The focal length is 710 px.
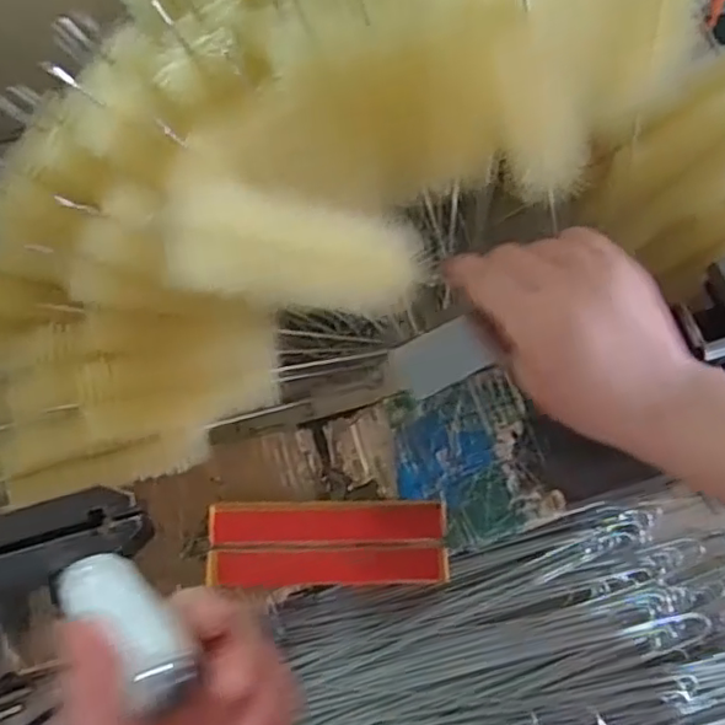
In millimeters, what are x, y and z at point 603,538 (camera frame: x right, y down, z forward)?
(159, 116, 467)

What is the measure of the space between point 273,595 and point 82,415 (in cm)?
15.1

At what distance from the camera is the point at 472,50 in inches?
12.39

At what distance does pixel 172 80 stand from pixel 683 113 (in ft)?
1.09

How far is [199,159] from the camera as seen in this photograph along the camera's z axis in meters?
0.33

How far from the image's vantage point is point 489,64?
0.32 m

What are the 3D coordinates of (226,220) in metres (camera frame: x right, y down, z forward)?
(-0.053, -0.056, 0.278)

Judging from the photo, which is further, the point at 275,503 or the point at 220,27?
the point at 275,503

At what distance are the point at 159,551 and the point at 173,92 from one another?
0.847ft

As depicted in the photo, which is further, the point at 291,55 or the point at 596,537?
the point at 596,537

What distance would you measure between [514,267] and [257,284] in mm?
121

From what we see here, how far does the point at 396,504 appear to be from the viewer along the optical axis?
0.42 meters

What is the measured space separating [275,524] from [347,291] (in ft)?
0.57

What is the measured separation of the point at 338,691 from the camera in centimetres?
42.9

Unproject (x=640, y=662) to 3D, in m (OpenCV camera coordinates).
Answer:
(0.175, 0.189, 0.445)

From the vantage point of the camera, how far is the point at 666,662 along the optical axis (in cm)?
44.4

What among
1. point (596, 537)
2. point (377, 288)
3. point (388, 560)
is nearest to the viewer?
point (377, 288)

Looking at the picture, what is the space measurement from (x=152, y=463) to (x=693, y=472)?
29.8cm

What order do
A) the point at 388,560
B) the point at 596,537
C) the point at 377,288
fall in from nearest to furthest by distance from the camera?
the point at 377,288 < the point at 388,560 < the point at 596,537

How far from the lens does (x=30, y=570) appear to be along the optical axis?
318mm

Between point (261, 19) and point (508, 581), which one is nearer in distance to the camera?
point (261, 19)

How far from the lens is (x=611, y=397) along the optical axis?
325mm

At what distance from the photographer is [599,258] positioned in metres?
0.34
